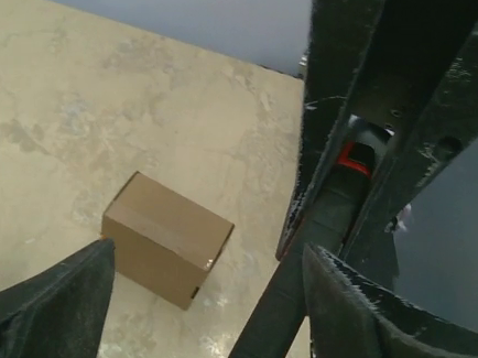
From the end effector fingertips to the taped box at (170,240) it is 246 mm.
